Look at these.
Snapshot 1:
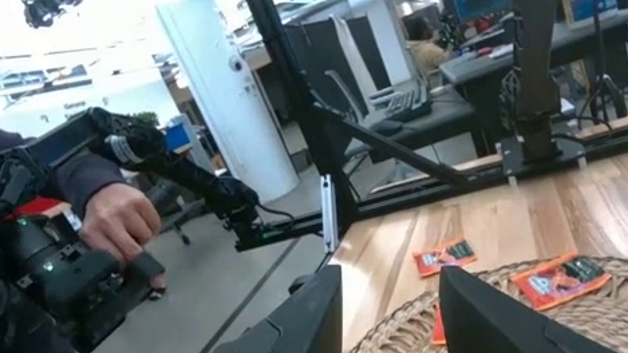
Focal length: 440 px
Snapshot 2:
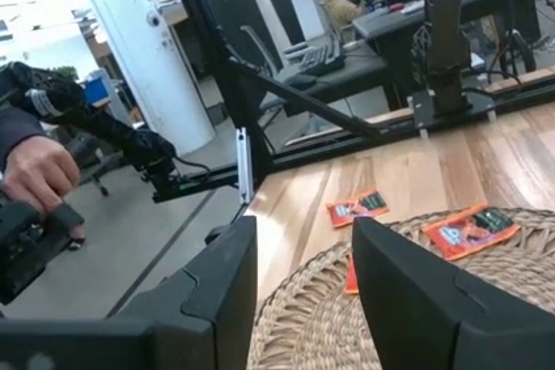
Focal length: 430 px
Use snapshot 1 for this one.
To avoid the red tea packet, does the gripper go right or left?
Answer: left
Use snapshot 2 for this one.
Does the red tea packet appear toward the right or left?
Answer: right
